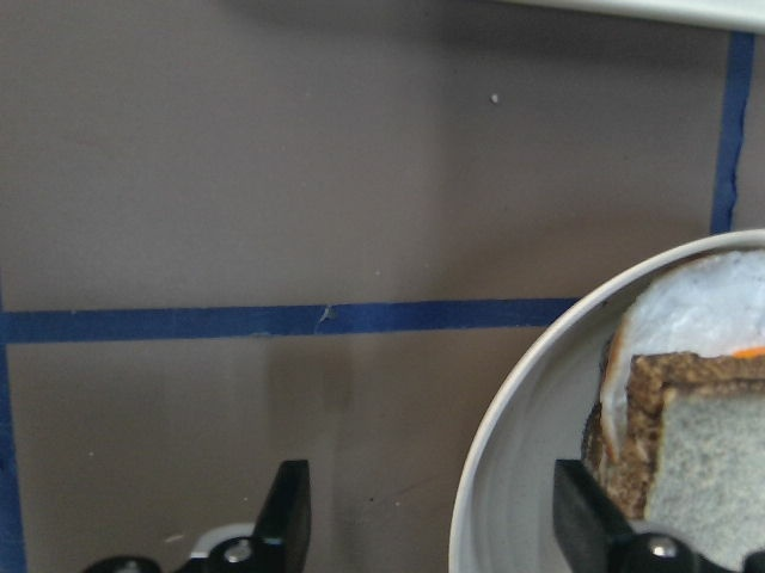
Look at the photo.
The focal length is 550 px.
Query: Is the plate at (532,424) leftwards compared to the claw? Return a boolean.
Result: False
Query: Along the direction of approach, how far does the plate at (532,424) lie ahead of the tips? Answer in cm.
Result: 3 centimeters.
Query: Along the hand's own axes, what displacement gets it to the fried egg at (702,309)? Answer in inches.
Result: 3 inches to the right, 2 inches up and 1 inch forward.
